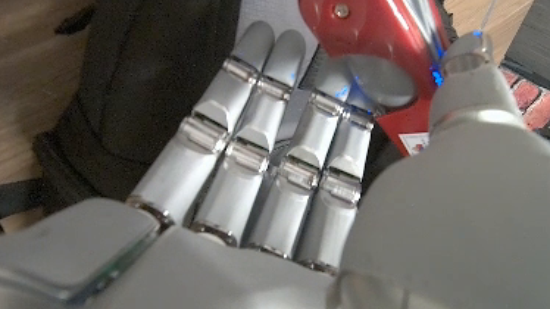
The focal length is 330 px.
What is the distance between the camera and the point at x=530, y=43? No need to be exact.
~173 centimeters
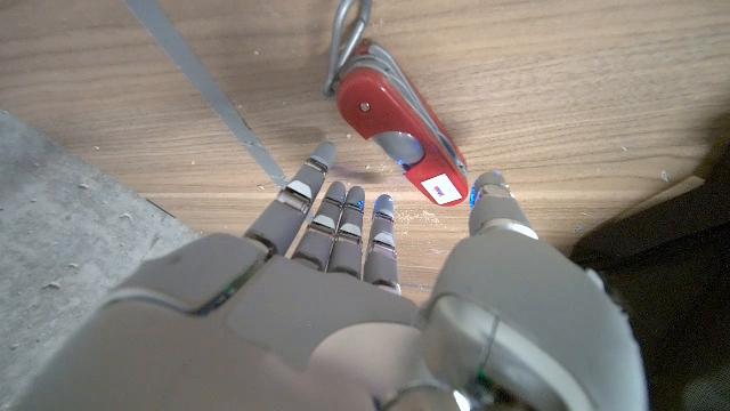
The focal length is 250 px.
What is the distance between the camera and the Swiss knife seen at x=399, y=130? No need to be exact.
~14 centimeters
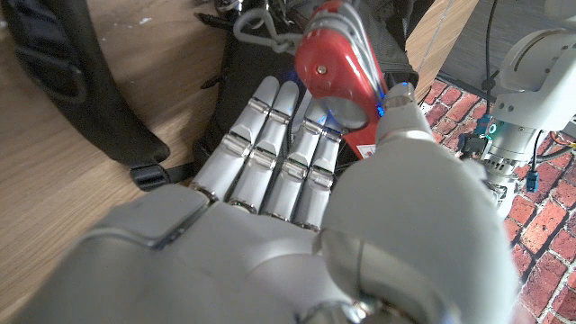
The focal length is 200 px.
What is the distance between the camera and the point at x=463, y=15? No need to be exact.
~61 centimeters
